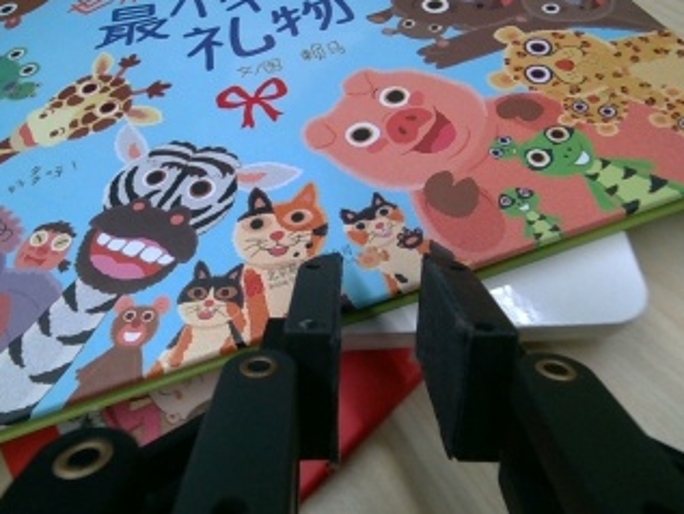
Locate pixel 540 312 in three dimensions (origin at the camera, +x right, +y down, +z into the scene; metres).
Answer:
(0.048, 0.013, 0.114)

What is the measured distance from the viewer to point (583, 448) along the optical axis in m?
0.052

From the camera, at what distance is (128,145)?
139 mm

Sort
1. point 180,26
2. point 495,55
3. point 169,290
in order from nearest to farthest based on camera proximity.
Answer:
point 169,290
point 495,55
point 180,26

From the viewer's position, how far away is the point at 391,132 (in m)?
0.128

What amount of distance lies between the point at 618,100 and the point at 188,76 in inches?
5.23

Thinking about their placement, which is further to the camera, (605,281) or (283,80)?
(283,80)

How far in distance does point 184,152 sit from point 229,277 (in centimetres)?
5.1

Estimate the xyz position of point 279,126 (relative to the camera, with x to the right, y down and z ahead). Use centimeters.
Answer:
(-1.8, -3.8, 13.6)

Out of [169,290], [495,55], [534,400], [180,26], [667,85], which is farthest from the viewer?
[180,26]

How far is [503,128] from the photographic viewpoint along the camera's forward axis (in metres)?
0.125

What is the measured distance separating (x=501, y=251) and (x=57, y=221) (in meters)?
0.111

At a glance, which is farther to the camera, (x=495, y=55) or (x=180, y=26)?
(x=180, y=26)

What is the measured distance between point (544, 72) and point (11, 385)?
16.0cm

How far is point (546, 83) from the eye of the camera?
137 mm

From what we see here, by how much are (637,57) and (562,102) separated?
0.033 meters

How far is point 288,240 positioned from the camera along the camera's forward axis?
10.5cm

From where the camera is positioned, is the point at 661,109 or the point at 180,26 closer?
the point at 661,109

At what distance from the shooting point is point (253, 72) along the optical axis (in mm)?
158

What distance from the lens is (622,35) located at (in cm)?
14.9

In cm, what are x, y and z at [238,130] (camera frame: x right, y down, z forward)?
(-3.1, -3.7, 13.7)

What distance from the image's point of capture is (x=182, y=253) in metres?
0.107

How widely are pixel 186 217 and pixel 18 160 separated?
6.8 centimetres
